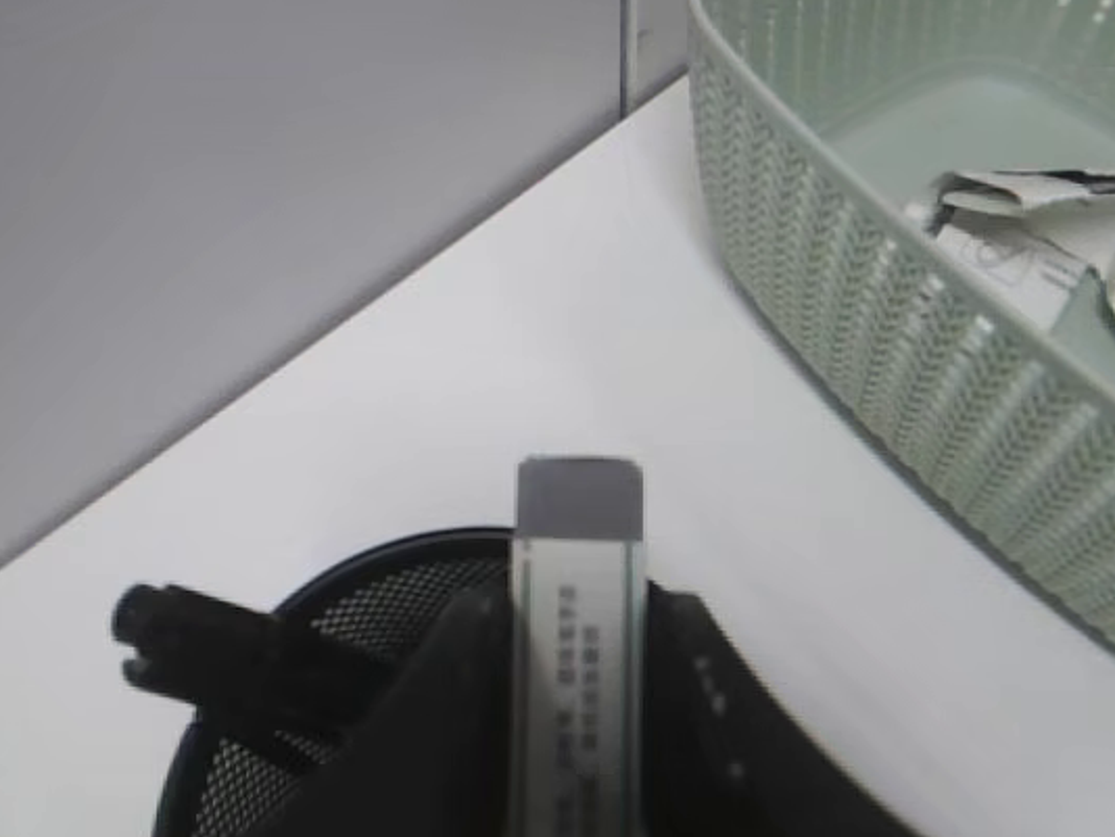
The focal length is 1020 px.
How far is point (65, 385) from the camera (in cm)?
23.9
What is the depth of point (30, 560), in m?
0.260
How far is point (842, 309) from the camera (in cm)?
22.6
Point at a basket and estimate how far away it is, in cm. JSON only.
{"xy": [871, 59], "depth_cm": 30.3}
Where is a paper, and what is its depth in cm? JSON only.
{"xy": [1024, 230], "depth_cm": 28.3}
